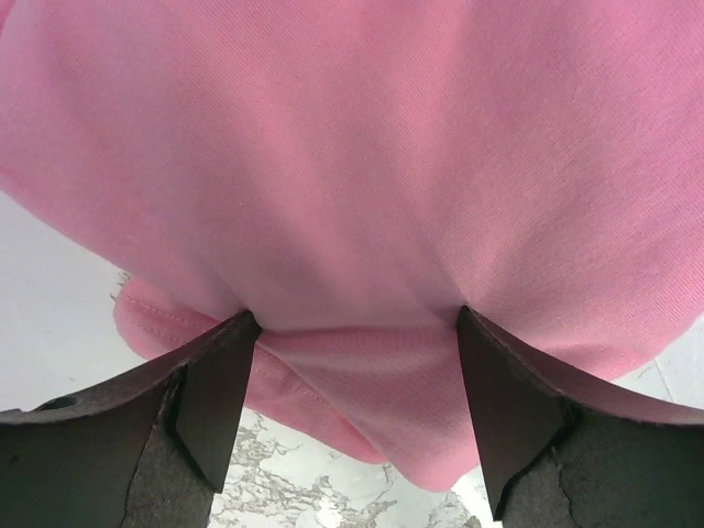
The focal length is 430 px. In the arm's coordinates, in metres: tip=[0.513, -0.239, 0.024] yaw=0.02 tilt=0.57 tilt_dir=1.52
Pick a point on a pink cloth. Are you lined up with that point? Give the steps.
Pink cloth: at (353, 169)
Spot straight below the gripper: (353, 319)
Gap right in the image ≈ 0.000 m
Gap up in the image ≈ 0.051 m
Image right, in the arm's axes = (cos(yaw), sin(yaw)) = (cos(0.02), sin(0.02)) = (1.000, 0.020)
Image up, in the arm's axes = (-sin(yaw), cos(yaw)) = (-0.020, 1.000)
Move = gap right × image right + gap up × image up = 0.000 × (1.000, 0.020) + 0.051 × (-0.020, 1.000) = (-0.001, 0.051) m
New position = tip + move = (0.513, -0.239) + (-0.001, 0.051) = (0.512, -0.188) m
Distance to move = √((-0.001)² + 0.051²) = 0.051 m
Lined up (within 0.02 m)? 0.051 ≥ 0.02, so no
